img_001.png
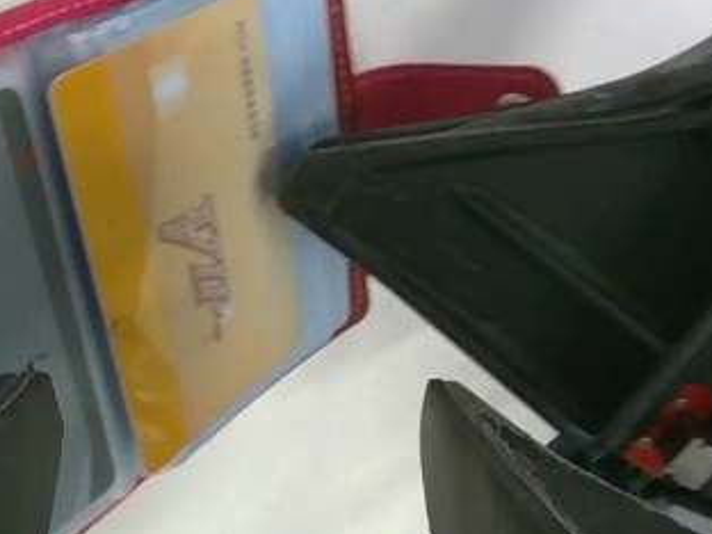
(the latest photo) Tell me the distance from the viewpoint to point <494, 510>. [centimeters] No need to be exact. 10
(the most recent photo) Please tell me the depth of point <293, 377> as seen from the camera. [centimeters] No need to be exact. 25
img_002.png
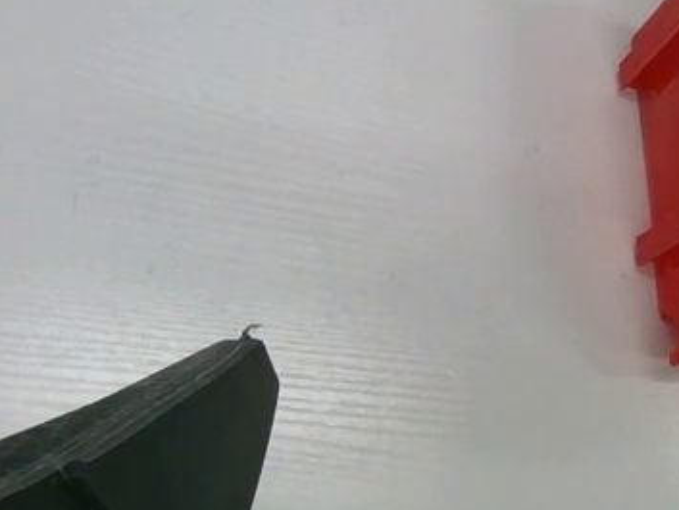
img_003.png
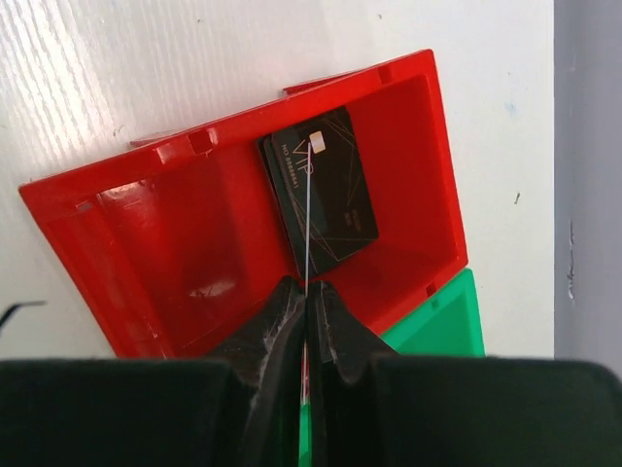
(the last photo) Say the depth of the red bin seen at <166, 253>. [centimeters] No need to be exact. 21
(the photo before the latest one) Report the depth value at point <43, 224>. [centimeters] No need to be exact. 35
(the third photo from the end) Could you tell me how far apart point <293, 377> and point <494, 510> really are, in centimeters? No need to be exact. 16
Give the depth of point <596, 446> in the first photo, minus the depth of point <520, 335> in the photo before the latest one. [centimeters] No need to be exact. -17
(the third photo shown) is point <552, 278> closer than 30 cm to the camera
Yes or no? no
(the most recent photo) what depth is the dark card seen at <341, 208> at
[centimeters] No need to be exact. 25
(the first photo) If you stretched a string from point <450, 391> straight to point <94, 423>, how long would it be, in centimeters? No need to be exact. 8
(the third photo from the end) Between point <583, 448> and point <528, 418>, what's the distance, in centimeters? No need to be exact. 18
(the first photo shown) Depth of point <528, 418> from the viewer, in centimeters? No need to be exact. 36
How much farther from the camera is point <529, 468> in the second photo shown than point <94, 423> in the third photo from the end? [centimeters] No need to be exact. 15
